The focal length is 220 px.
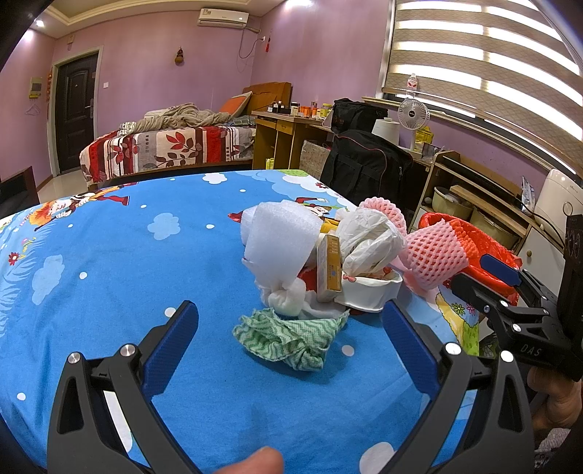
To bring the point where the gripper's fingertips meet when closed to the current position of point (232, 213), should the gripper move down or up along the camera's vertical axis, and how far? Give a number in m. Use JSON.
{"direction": "up", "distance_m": 0.080}

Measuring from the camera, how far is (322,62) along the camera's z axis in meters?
1.594

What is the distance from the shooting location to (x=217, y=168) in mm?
2433

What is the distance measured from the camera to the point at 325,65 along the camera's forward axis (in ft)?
5.162

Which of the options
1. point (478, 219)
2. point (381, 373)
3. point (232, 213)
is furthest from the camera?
point (478, 219)

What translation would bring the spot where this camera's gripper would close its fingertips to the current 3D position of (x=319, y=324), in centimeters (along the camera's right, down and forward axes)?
(2.3, 3.0, 3.2)

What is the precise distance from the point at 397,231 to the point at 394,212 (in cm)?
9.3

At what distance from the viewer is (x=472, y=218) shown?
0.679m

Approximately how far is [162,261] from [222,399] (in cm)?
18.3

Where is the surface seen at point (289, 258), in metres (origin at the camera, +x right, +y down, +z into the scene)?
(-0.001, 0.015, 0.183)

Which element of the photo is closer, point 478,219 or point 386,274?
point 386,274

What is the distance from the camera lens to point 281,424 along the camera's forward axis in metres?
0.121

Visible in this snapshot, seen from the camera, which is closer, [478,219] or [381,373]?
[381,373]

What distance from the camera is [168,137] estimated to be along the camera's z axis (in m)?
1.768

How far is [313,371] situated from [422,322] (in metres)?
0.145

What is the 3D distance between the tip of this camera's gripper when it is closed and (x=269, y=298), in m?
0.072

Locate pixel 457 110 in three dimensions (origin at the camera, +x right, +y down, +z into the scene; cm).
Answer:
(92.9, -71.8, 82.9)

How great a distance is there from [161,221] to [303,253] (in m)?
0.269

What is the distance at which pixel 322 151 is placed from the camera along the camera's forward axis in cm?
135.3

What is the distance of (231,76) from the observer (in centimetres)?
282.4

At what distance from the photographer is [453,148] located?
0.888m

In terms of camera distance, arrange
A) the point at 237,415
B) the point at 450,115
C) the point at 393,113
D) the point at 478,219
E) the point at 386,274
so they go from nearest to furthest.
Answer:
1. the point at 237,415
2. the point at 386,274
3. the point at 478,219
4. the point at 450,115
5. the point at 393,113

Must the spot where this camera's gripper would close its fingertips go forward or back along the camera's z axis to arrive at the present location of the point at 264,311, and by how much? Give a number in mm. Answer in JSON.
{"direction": "forward", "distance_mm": 51}

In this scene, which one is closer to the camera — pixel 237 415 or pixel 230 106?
pixel 237 415

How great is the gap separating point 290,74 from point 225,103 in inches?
57.81

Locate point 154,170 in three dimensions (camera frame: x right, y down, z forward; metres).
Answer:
(-1.336, -0.685, 1.841)

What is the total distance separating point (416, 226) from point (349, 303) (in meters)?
0.877
